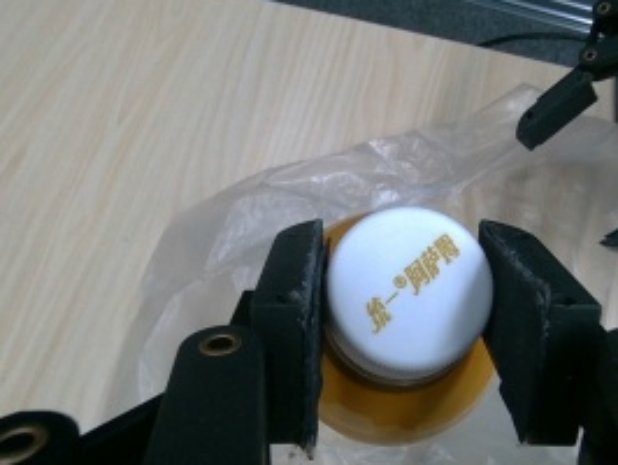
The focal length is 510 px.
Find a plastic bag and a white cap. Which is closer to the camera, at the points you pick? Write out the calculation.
Plastic bag: at (458, 168), depth ≈ 33.7 cm
White cap: at (410, 287), depth ≈ 9.0 cm
Comparison: 9.0 < 33.7
Closer: white cap
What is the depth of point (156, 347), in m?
0.297
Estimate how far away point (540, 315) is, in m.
0.075
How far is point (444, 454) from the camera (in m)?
0.270
